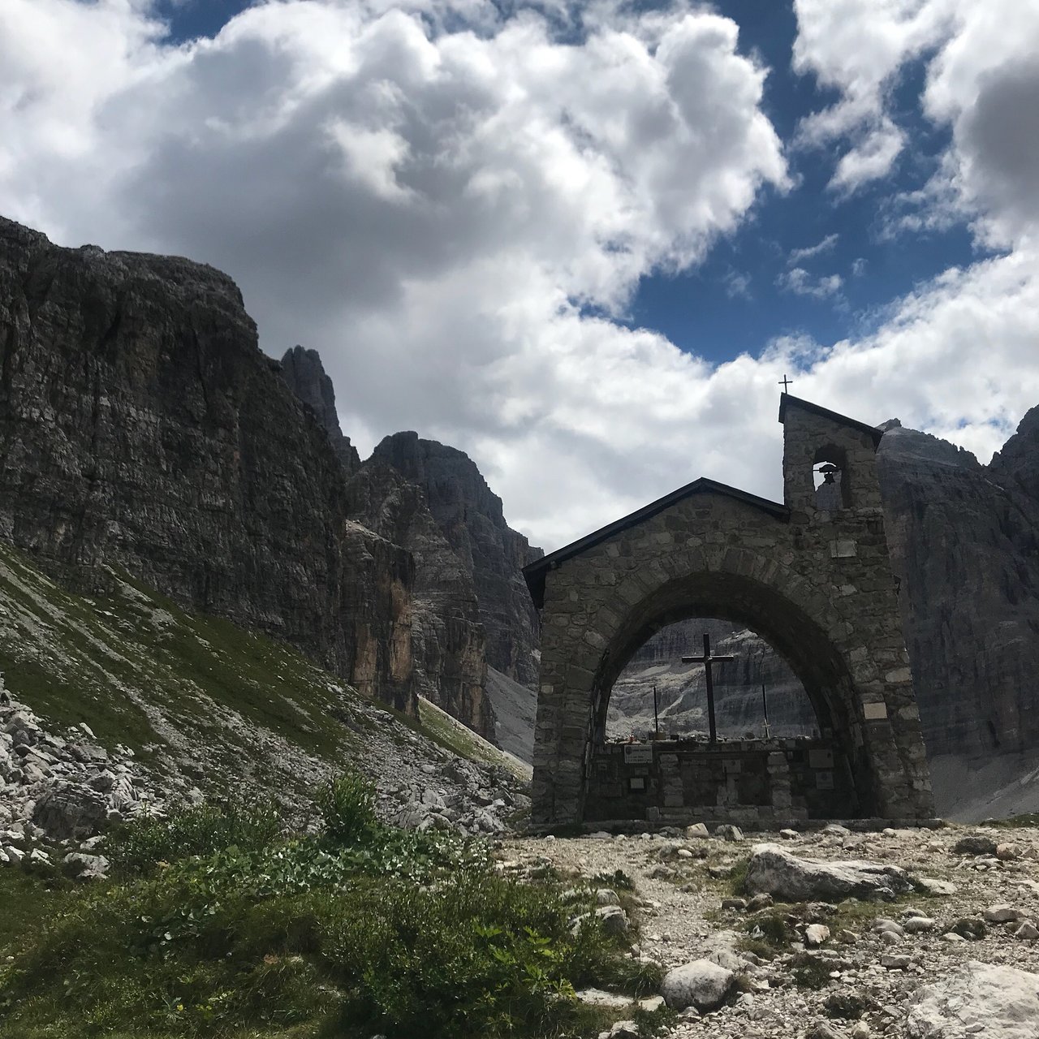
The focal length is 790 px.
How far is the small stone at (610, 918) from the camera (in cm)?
817.2
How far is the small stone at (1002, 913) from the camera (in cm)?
750.4
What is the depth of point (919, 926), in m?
7.398
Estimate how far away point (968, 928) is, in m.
7.270
